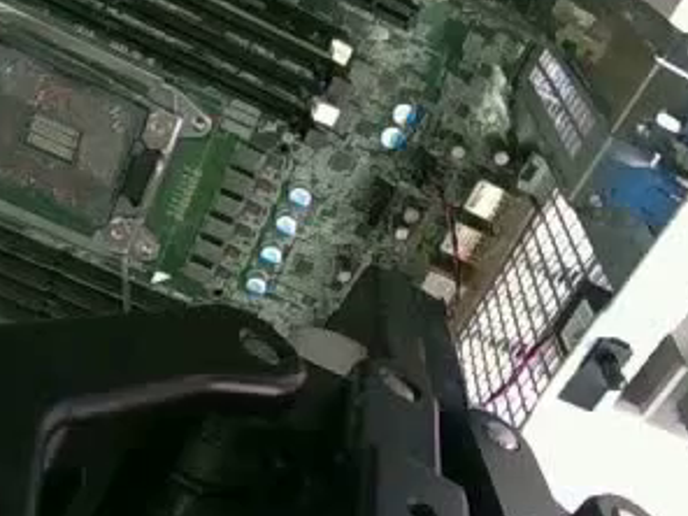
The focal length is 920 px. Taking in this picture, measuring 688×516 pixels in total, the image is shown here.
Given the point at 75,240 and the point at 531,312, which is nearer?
the point at 531,312

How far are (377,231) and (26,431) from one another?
288mm

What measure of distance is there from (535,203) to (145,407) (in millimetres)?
248

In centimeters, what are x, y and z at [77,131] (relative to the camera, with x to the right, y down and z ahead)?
(-9.9, -4.6, 34.8)

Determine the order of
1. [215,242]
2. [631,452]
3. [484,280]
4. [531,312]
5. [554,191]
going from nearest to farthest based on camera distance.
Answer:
[531,312]
[554,191]
[484,280]
[215,242]
[631,452]

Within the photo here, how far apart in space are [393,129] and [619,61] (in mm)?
107

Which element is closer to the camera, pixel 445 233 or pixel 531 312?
pixel 531 312

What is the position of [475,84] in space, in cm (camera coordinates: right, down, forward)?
(4.7, -6.1, 33.9)

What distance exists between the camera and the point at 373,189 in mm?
357

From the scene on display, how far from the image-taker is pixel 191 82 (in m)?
0.341

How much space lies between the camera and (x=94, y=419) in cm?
8.8

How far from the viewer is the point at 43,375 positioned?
88mm

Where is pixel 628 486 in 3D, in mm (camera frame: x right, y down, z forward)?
(137, 110, 434)

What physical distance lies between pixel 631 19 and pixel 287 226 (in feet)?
0.494

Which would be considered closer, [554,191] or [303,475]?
[303,475]

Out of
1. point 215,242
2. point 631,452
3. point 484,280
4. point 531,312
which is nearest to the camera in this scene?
point 531,312

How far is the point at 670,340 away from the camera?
1.218 feet

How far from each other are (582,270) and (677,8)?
0.134 metres

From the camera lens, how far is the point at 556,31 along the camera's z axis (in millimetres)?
281

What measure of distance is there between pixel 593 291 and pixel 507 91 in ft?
0.453

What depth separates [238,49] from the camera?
33.5cm

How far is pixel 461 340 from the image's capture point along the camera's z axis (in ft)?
1.103

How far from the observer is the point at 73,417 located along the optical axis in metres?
0.086
